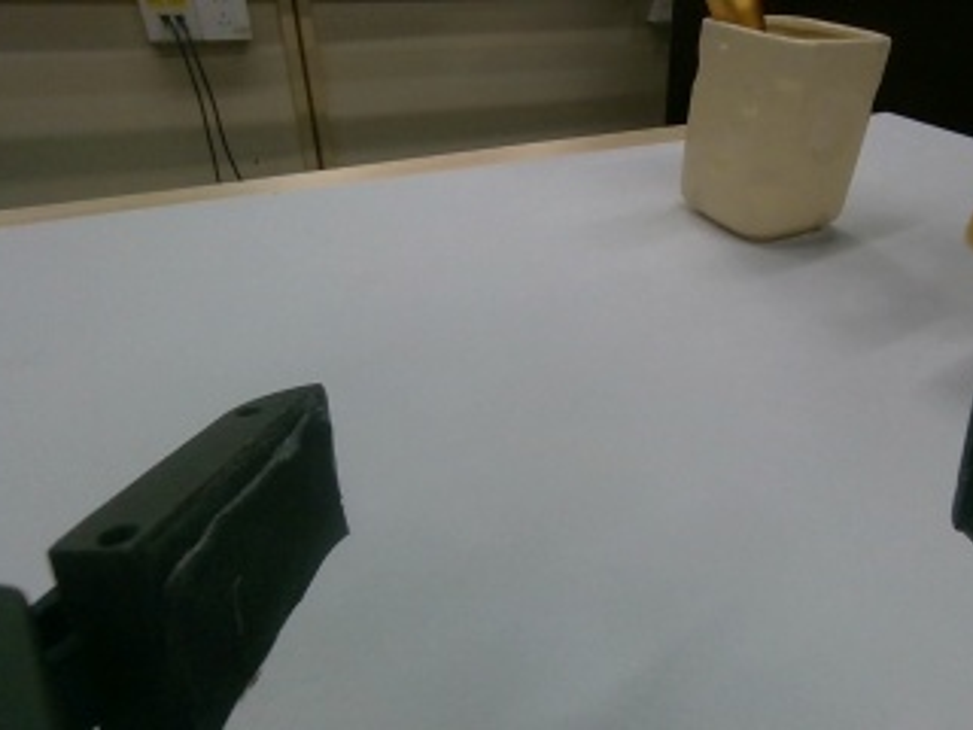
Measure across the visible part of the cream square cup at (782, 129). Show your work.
True span: about 9.7 cm
Edges: (692, 111), (862, 145)
Span in the image = sqrt((862 - 692)^2 + (145 - 111)^2) = 173 px
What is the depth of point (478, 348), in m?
0.278
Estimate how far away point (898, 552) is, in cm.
20.1
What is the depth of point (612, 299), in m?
0.319
